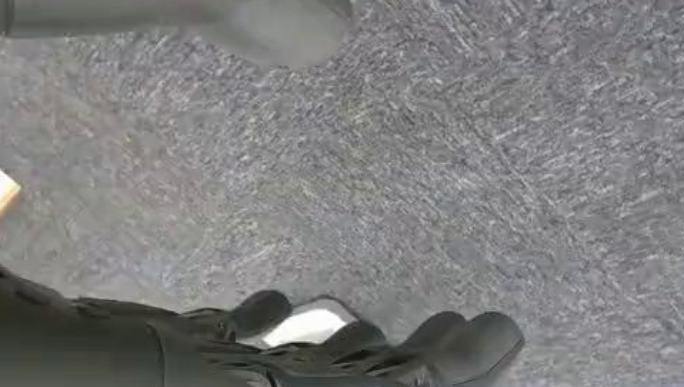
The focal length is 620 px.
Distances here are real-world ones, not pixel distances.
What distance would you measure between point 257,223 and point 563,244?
0.54 meters

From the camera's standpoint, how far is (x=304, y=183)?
3.318ft

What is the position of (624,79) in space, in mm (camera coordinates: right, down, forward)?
(318, -128, 693)

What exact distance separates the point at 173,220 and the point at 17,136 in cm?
34.9

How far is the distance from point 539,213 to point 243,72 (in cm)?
46.7

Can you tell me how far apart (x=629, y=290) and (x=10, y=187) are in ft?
4.17

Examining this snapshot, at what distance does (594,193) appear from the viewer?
0.81 meters

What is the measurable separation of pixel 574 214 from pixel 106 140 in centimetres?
81.4

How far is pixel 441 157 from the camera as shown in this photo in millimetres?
869

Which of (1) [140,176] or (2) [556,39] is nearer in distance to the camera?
(2) [556,39]

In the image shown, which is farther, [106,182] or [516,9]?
[106,182]

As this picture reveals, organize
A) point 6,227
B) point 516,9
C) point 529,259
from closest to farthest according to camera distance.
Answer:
point 516,9 → point 529,259 → point 6,227

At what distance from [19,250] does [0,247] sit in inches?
2.94

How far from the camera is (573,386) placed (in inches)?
43.77

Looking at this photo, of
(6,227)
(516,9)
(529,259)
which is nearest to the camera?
(516,9)

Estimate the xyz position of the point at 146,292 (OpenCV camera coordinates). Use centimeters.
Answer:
(-46.7, 23.7, 147.2)

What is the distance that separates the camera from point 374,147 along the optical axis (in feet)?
2.96

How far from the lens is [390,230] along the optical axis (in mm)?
1011

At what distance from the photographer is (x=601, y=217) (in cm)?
83.3

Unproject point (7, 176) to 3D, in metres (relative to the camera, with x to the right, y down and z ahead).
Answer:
(-0.730, -0.036, 1.356)

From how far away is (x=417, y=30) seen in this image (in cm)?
74.9

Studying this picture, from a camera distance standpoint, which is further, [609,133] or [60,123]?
[60,123]

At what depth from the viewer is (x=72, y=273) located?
5.100 feet
